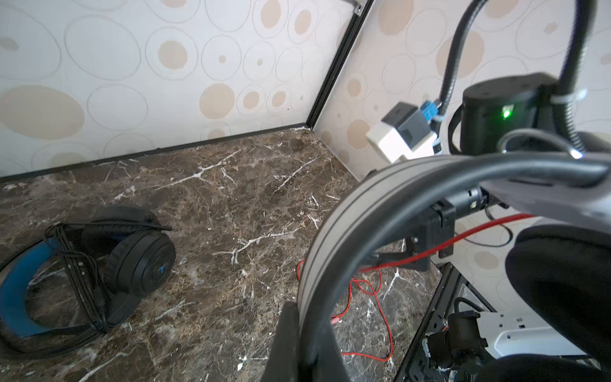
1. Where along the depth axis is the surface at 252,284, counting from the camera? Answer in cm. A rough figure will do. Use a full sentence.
From the viewpoint of this photo, the surface at 252,284 is 44 cm away.
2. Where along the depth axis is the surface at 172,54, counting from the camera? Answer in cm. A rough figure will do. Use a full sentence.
From the viewpoint of this photo, the surface at 172,54 is 45 cm away.
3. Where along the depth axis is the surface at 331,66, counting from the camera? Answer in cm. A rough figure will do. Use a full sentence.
From the viewpoint of this photo, the surface at 331,66 is 79 cm away.
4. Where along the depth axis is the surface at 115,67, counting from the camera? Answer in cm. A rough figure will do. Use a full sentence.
From the viewpoint of this photo, the surface at 115,67 is 41 cm away.
